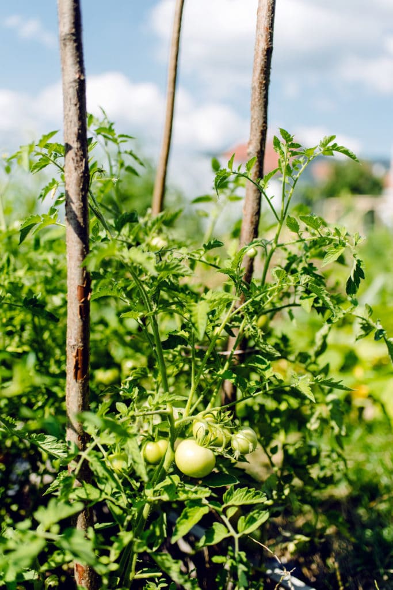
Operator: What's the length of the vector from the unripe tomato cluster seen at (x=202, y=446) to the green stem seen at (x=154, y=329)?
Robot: 19.3 cm
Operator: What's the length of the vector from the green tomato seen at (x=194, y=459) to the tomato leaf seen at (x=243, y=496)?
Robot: 9.1 cm
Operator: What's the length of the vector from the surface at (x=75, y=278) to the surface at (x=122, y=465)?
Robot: 29.8 cm
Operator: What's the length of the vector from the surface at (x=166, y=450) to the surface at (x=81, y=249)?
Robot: 34.1 cm
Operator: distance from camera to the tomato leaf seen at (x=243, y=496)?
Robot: 111.7 cm
